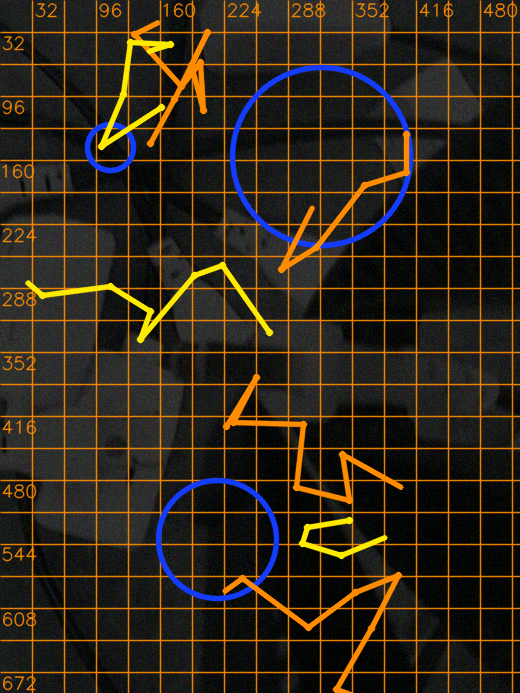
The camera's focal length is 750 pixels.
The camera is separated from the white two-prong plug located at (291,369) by 125 millimeters.
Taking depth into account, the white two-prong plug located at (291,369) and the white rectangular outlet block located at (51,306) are 86 millimeters apart.
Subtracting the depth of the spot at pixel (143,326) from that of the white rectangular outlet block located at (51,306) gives -29 millimeters.
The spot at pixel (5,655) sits 209 millimeters from the camera.
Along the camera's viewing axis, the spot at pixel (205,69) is 231 millimeters out.
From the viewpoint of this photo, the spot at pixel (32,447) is 185 millimeters away.
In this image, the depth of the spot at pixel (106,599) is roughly 218 millimeters.
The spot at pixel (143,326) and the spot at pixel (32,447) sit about 49 millimeters from each other.
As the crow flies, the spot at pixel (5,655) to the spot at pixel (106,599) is 31 millimeters.
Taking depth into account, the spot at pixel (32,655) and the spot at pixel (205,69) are 179 millimeters apart.
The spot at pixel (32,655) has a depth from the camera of 211 millimeters.
